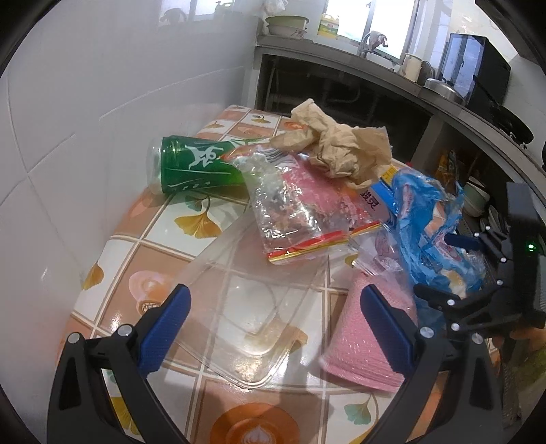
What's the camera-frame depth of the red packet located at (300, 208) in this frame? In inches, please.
6.6 inches
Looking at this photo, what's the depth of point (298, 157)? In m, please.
0.193 meters
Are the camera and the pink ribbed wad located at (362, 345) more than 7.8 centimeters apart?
yep
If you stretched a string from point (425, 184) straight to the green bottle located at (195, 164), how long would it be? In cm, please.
25.4 centimeters
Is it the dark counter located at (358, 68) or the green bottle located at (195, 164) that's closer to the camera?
the green bottle
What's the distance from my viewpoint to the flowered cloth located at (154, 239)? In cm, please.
18.8 centimeters
